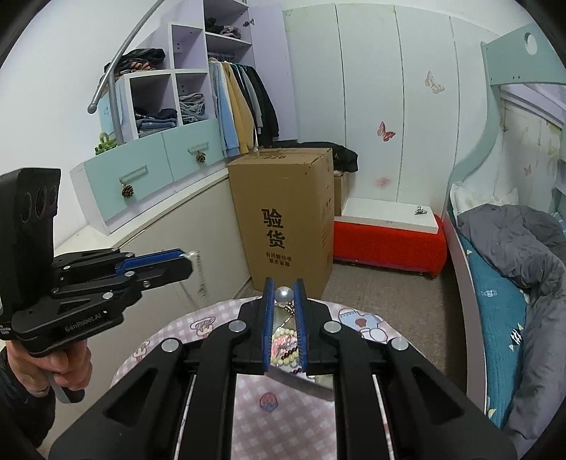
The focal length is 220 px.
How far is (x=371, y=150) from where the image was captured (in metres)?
1.321

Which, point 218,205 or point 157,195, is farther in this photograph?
point 218,205

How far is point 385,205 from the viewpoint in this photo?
4.556ft

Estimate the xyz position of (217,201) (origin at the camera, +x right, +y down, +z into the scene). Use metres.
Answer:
(-0.312, -0.141, 1.021)

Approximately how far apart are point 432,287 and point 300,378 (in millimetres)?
1376

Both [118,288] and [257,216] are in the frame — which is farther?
[257,216]

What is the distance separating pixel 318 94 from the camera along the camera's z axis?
49.49 inches

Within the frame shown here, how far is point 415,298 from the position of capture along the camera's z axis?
1141mm

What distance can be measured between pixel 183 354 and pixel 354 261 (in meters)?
1.463

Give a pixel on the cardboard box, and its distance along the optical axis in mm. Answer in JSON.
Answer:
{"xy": [283, 219], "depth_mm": 1028}

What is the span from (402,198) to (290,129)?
0.924 meters

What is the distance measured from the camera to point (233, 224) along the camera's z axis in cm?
115.1

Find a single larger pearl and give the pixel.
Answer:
(284,294)

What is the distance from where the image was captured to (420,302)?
1.109 meters

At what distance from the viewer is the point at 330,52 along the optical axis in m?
1.051

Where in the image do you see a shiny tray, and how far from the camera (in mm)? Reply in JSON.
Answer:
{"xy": [301, 380], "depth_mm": 225}

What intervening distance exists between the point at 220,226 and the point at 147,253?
42.6 centimetres

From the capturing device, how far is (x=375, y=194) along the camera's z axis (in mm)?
1471

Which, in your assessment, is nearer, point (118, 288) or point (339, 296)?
point (118, 288)

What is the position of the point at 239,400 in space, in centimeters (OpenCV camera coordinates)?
(-6.3, 25.1, 24.9)
